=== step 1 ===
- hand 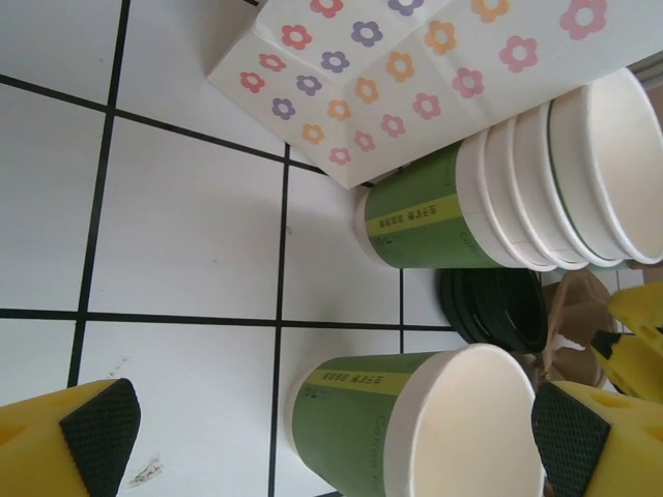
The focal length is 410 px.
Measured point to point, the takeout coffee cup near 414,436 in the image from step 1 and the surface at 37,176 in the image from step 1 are 18.9 centimetres apart.
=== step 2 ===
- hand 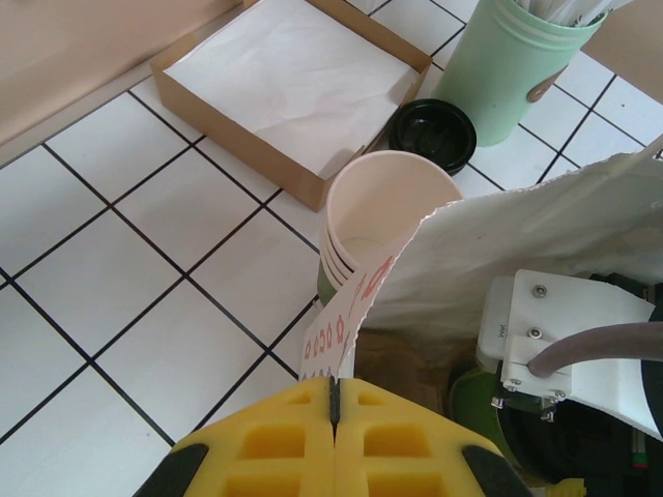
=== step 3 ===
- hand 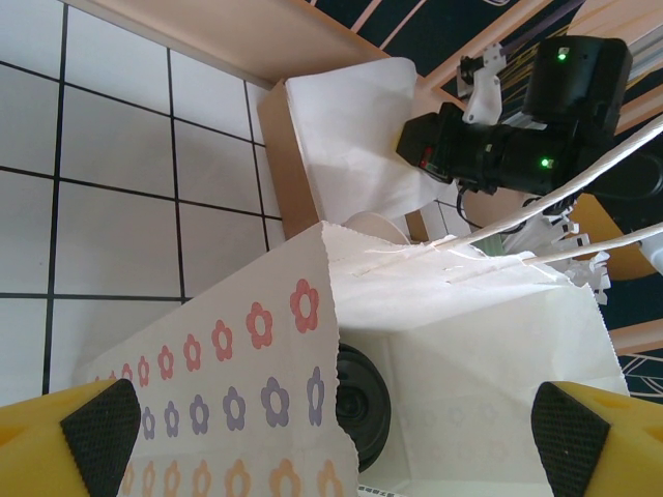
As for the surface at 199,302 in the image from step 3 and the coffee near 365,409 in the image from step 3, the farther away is the coffee near 365,409 in the image from step 3.
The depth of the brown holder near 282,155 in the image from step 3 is 48.3 centimetres.
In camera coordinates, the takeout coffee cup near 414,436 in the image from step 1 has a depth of 13.9 centimetres.
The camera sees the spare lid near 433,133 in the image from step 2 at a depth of 44.7 centimetres.
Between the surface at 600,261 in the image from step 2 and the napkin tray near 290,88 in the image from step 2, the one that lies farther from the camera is the napkin tray near 290,88 in the image from step 2.
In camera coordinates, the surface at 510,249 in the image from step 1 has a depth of 19.1 centimetres.
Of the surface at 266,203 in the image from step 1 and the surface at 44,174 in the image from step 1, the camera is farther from the surface at 266,203 in the image from step 1.
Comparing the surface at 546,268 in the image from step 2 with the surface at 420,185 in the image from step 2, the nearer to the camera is the surface at 546,268 in the image from step 2.
